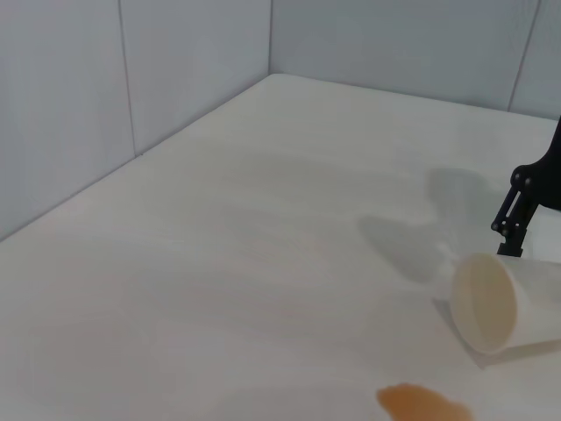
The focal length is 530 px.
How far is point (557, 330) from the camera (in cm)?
36.0
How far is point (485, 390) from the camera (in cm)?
36.3
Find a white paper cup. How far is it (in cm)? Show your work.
Location: (505, 300)
Opposite edges: (505, 256), (505, 348)
Span in pixels = 348 - 256 = 92 px
Actual span: about 6.1 cm
Depth = focal length * actual span / span in pixels = 530 * 6.1 / 92 = 35.1 cm
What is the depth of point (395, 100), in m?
0.852
